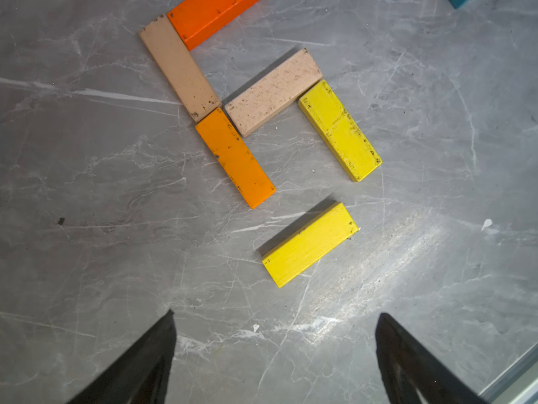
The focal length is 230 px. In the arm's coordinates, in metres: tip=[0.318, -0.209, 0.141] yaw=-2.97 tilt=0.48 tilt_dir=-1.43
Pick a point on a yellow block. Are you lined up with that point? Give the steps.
Yellow block: pixel (328, 115)
Spot straight below the gripper: (276, 258)
Offset right in the image ~ 0.047 m
Offset up in the image ~ 0.122 m
Image right, in the arm's axes = (cos(yaw), sin(yaw)) = (cos(-2.97), sin(-2.97)) = (-0.985, -0.171)
Image up, in the arm's axes = (-sin(yaw), cos(yaw)) = (0.171, -0.985)
Move = offset right * image right + offset up * image up = 0.047 * (-0.985, -0.171) + 0.122 * (0.171, -0.985) = (-0.025, -0.128) m
Target = tip + move = (0.318, -0.209) + (-0.025, -0.128) = (0.293, -0.337) m
Distance to move = sqrt((-0.025)**2 + (-0.128)**2) = 0.130 m
Lined up (within 0.02 m)? 0.130 >= 0.02, so no
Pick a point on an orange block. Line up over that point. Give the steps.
Orange block: pixel (222, 139)
Spot straight below the gripper: (276, 258)
Offset right in the image ~ -0.047 m
Offset up in the image ~ 0.102 m
Image right, in the arm's axes = (cos(yaw), sin(yaw)) = (cos(-2.97), sin(-2.97)) = (-0.985, -0.171)
Image up, in the arm's axes = (-sin(yaw), cos(yaw)) = (0.171, -0.985)
Move = offset right * image right + offset up * image up = -0.047 * (-0.985, -0.171) + 0.102 * (0.171, -0.985) = (0.064, -0.092) m
Target = tip + move = (0.318, -0.209) + (0.064, -0.092) = (0.382, -0.301) m
Distance to move = sqrt(0.064**2 + (-0.092)**2) = 0.112 m
Lined up already (within 0.02 m)? 0.112 >= 0.02, so no
